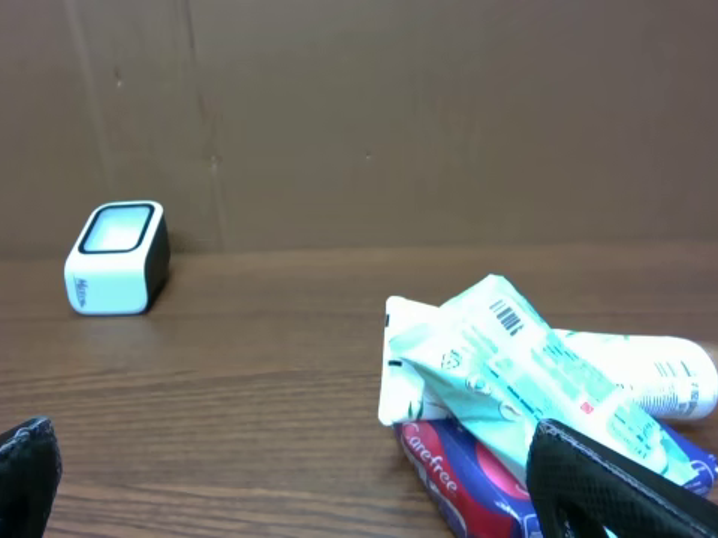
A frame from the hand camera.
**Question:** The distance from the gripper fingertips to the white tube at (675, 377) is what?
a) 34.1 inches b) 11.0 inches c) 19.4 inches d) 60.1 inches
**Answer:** b

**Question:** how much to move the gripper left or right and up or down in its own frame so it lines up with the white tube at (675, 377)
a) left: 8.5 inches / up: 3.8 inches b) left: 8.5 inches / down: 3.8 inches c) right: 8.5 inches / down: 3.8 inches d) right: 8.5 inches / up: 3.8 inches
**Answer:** c

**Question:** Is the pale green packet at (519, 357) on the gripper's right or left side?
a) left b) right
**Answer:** b

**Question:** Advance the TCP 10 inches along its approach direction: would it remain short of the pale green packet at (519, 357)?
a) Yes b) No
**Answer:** b

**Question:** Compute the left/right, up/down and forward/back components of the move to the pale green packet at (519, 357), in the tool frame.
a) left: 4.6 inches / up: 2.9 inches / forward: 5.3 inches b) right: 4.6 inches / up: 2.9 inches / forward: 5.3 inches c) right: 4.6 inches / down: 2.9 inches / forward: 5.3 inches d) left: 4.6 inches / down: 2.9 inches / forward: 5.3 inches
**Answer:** c

